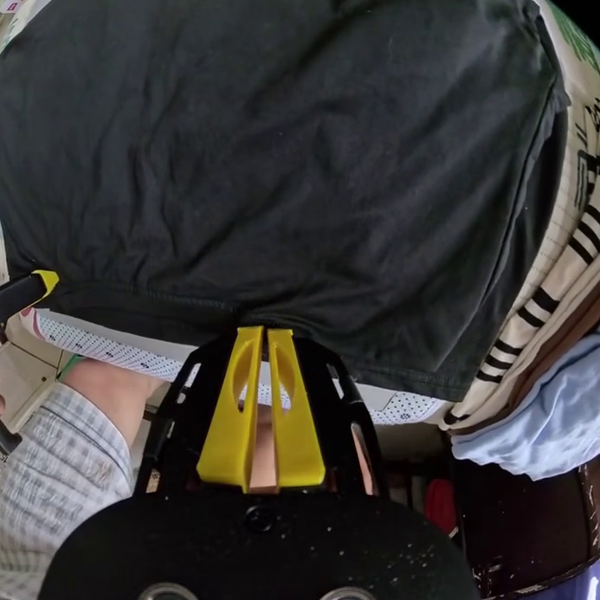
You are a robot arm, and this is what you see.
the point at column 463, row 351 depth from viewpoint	21 centimeters.
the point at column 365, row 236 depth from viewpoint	16 centimeters.
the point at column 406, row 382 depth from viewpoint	22 centimeters.
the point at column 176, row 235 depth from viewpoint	17 centimeters.
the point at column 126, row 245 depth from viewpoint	18 centimeters.
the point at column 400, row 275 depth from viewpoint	17 centimeters.
